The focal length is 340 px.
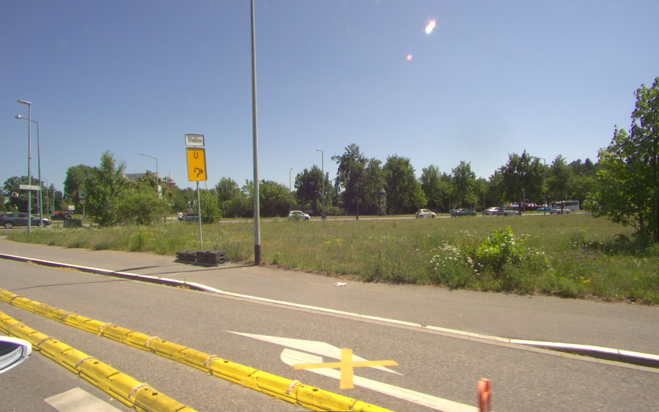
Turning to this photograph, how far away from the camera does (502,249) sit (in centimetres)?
657

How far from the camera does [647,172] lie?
10.2 metres

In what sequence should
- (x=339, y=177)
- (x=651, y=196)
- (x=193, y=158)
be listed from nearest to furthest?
(x=193, y=158), (x=651, y=196), (x=339, y=177)

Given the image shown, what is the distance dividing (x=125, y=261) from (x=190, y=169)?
344cm

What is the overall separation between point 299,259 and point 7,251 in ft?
41.5

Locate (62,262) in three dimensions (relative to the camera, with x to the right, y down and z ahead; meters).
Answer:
(-8.16, 1.46, 10.27)

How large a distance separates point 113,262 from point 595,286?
38.2 ft

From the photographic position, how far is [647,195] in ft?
34.5

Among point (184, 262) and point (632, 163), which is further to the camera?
point (632, 163)

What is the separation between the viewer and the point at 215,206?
1388 inches

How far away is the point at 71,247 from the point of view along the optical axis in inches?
554

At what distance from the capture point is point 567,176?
5835cm

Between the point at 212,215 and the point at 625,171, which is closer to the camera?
the point at 625,171

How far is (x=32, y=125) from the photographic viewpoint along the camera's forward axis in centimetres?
2118

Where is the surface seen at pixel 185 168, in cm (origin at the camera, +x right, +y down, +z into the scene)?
(-396, -116, 923)

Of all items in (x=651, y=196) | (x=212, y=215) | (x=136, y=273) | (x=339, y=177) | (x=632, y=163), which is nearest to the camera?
(x=136, y=273)

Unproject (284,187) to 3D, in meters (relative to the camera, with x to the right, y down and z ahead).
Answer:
(-10.56, -5.51, 77.56)

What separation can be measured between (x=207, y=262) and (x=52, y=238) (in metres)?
11.7

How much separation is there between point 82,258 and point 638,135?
17.5 m

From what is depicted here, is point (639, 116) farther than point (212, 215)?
No

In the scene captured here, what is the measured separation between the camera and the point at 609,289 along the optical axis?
5482 mm

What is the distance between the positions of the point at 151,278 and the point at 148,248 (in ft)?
17.1

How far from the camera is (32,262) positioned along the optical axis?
35.9 feet
